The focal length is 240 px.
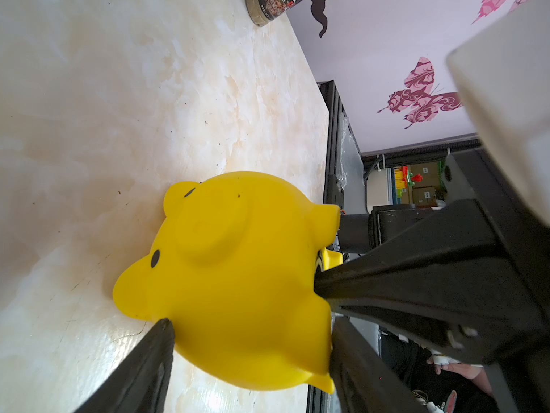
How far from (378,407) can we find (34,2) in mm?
194

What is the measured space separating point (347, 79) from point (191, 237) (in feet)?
1.836

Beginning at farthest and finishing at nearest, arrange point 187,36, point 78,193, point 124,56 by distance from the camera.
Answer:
point 187,36
point 124,56
point 78,193

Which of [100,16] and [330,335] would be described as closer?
[330,335]

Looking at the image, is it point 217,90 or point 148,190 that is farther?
point 217,90

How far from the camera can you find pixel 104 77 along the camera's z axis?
122 millimetres

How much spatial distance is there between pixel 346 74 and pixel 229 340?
0.573 meters

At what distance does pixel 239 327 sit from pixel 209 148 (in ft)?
0.440

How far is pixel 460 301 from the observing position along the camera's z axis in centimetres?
10.0

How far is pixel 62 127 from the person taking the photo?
10.5cm

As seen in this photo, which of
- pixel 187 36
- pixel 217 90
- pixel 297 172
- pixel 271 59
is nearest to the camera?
pixel 187 36

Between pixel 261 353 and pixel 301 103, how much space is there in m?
0.327

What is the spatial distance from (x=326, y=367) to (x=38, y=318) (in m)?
0.120

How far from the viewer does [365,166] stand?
76.0 cm

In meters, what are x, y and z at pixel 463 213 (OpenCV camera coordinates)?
(0.079, 0.002, 0.114)

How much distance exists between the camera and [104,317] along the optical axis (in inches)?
4.68

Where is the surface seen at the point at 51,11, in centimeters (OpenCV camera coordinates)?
(-10.7, -8.8, 10.2)

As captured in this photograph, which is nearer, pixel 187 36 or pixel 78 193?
pixel 78 193

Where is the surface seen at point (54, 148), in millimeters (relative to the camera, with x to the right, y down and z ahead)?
(-103, -25, 102)

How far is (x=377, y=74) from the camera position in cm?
54.1

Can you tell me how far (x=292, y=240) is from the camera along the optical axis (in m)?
0.111

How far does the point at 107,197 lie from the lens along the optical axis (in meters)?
0.122

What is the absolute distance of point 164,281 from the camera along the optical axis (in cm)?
10.7
